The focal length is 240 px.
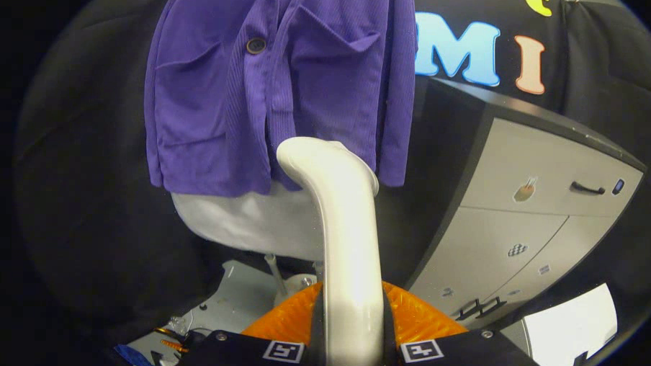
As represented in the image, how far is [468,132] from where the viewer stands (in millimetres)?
223

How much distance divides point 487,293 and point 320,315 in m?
0.522

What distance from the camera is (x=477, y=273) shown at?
34.1cm

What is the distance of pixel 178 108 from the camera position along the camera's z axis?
251 millimetres

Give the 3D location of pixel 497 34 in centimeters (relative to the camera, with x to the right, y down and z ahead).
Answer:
(59.5, -62.5, 50.4)

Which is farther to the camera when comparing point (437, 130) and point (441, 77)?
point (441, 77)

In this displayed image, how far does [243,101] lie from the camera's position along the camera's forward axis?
0.708 ft

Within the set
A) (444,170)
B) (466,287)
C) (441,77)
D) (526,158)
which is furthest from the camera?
(441,77)

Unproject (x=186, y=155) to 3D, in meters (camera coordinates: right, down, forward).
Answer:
(-0.185, -0.040, 0.273)

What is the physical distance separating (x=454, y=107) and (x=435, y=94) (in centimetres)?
9.8

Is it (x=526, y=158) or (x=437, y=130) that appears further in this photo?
(x=437, y=130)

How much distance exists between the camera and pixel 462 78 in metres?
0.619

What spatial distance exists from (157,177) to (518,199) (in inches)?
20.68

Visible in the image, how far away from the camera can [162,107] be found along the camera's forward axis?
9.95 inches

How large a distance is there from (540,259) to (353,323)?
1.578ft

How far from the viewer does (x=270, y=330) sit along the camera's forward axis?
80 mm

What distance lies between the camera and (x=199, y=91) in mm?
239
